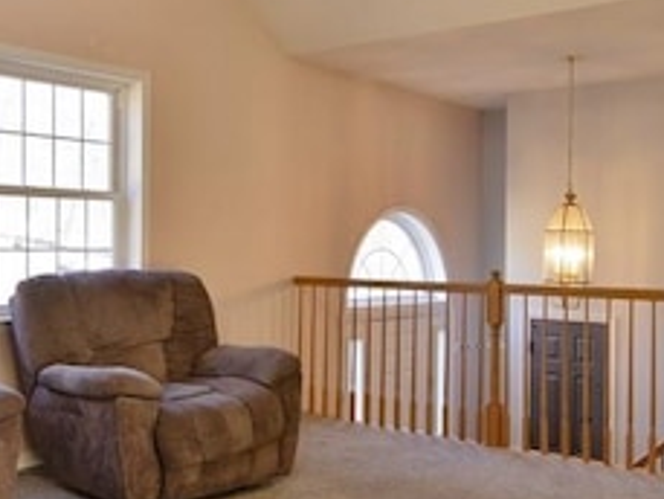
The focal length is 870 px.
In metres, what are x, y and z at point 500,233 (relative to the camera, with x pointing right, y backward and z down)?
(1.54, -8.50, -0.15)

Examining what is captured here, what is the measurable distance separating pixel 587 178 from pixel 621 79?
0.79m

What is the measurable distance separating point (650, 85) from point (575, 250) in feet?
5.40

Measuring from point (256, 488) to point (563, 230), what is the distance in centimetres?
307

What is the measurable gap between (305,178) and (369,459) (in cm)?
224

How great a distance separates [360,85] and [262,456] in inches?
139

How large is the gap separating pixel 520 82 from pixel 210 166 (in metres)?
2.73

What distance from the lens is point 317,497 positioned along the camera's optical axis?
12.8 feet

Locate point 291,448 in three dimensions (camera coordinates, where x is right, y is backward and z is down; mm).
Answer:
(-213, -4155, 949)

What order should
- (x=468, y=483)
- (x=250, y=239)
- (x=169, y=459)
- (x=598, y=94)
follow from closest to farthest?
(x=169, y=459) < (x=468, y=483) < (x=250, y=239) < (x=598, y=94)

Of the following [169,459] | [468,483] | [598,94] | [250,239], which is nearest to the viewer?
[169,459]

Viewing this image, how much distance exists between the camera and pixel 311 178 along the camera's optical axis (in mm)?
6161

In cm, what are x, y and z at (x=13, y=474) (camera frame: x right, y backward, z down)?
(-116, -301, 81)

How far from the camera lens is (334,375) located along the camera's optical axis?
6136 millimetres

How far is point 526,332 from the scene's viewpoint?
7206 mm

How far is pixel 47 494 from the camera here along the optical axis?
3.81 m

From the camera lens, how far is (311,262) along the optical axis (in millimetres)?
6166

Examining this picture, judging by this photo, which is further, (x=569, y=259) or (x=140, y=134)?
(x=569, y=259)

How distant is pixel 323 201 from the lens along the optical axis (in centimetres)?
628

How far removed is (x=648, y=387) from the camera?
6.93m

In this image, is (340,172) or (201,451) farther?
(340,172)

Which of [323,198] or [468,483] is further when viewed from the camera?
[323,198]

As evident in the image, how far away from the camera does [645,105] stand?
689 centimetres
